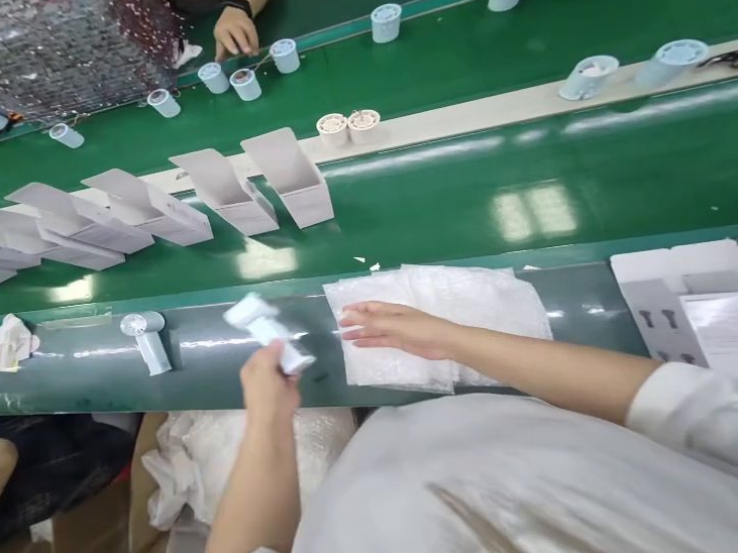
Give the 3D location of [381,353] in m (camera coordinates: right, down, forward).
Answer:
(0.015, 0.157, 0.513)

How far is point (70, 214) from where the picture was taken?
42.6cm

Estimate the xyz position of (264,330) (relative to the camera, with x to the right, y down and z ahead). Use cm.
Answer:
(-14.0, 9.7, 40.9)

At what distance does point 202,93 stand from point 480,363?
916mm

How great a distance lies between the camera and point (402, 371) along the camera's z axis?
495 mm

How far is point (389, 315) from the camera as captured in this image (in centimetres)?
38.8

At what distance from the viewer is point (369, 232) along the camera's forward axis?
59.4 centimetres

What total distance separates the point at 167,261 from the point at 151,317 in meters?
0.244

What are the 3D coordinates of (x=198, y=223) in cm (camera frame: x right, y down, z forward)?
(-32.4, -13.6, 55.1)

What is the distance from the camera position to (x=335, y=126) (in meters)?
0.589

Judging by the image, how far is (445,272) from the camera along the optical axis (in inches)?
20.58

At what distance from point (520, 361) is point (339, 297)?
0.265 m

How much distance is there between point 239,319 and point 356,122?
505 mm

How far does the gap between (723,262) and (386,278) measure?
46.6 centimetres

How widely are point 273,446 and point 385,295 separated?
300 millimetres

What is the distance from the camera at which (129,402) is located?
57.6cm

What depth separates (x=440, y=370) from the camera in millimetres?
502

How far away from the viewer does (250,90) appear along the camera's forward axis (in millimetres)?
641
